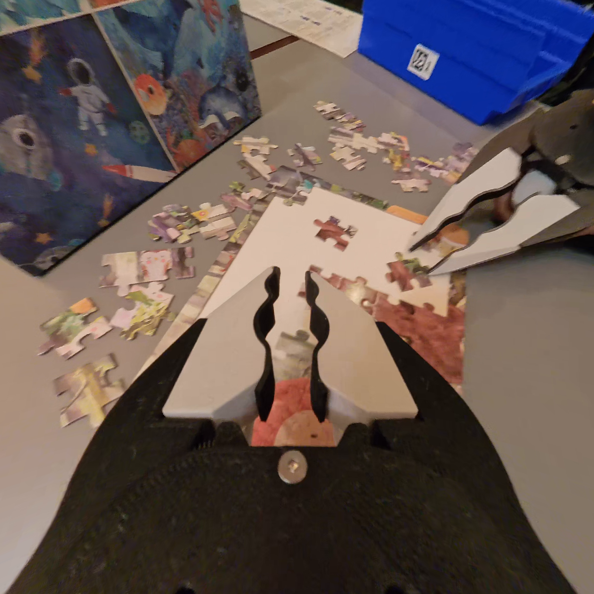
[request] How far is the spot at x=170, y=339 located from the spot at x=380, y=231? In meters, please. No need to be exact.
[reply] 0.21m.
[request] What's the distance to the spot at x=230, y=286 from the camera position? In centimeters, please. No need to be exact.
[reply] 20cm.
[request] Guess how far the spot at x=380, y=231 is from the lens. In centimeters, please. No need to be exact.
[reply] 25cm.
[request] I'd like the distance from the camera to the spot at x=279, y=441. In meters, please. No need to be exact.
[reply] 0.16m.
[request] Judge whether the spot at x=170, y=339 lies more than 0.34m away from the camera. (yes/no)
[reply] No.
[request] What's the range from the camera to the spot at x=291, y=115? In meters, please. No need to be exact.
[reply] 0.33m.
